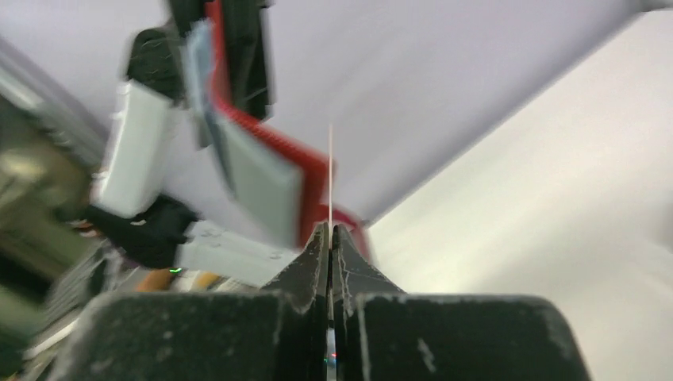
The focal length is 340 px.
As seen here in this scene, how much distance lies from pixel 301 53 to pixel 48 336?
78.0 cm

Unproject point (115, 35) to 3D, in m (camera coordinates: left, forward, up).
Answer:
(0.415, 0.643, 0.296)

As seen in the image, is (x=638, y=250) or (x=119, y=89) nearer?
(x=638, y=250)

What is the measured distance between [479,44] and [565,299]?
51.6cm

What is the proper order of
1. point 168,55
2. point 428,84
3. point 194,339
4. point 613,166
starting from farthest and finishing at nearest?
1. point 428,84
2. point 613,166
3. point 168,55
4. point 194,339

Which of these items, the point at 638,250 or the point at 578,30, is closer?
the point at 638,250

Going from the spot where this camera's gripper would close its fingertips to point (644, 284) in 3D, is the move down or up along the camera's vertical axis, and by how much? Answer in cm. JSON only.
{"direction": "down", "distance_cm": 7.9}

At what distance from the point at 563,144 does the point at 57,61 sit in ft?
3.067

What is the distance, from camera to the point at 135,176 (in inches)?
16.20

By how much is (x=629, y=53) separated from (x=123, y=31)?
918 mm

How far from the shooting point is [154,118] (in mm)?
374

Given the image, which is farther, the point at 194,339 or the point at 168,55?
the point at 168,55

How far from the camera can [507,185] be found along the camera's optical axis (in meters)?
0.587

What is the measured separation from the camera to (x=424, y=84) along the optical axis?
0.718m

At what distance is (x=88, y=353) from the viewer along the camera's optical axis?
3.1cm

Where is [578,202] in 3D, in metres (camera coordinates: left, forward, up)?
(-0.335, 0.467, -0.015)

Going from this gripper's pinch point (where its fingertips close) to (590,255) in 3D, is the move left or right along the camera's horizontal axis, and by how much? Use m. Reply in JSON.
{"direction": "right", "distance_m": 0.309}

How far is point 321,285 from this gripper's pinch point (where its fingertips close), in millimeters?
67

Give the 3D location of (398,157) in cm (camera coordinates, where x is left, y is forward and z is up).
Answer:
(-14.7, 78.8, 7.9)

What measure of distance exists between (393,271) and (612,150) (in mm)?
384

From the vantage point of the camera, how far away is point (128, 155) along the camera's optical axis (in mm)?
398

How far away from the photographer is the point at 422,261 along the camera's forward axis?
1.985ft

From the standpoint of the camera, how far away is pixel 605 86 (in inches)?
22.86

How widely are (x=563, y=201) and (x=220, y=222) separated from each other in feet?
2.301

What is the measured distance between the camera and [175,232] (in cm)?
45.6

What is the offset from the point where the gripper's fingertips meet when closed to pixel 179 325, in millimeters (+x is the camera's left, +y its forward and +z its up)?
(13, -117, 4)

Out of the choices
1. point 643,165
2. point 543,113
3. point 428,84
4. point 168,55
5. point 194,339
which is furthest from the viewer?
point 428,84
